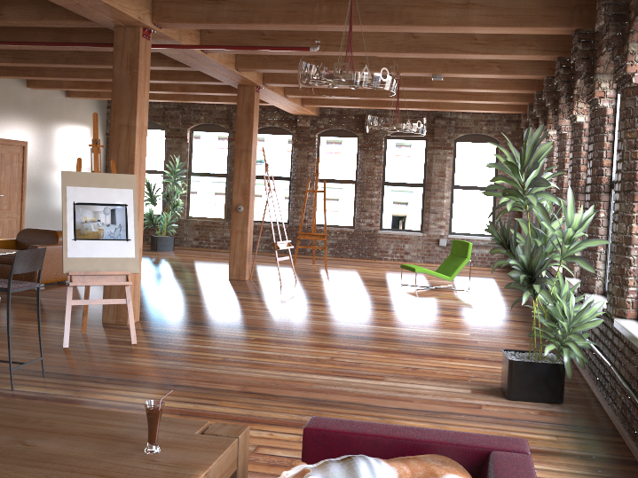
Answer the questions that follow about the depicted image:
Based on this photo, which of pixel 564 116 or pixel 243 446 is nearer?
pixel 243 446

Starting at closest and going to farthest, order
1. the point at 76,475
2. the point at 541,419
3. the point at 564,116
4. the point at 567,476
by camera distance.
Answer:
the point at 76,475, the point at 567,476, the point at 541,419, the point at 564,116

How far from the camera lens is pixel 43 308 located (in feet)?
29.5

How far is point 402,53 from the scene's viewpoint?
8.98 meters

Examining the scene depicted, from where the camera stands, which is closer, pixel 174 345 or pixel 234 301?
pixel 174 345

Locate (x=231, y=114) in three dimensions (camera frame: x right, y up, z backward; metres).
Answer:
(-1.95, 2.76, -17.36)

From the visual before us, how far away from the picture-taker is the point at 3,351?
6.72 meters

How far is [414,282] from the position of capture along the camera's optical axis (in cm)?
1350

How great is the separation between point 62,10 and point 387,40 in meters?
3.56

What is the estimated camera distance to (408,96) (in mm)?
13311

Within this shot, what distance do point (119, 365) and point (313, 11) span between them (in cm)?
382

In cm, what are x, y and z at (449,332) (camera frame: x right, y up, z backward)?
(146, -104, -880)

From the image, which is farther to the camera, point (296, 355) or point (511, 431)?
point (296, 355)

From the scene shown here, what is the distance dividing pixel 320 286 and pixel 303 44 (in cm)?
439

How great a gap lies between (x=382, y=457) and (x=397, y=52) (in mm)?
6684

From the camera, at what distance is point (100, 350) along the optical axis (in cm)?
695

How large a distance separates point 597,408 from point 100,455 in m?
4.23

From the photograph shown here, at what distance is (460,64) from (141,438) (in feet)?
27.2

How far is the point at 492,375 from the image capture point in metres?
6.77

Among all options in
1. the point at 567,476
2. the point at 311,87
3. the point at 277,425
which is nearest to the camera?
the point at 567,476

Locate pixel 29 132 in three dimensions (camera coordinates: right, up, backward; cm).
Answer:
(-548, 202, -1485)

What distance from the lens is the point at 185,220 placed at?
58.2 ft

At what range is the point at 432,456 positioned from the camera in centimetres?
277
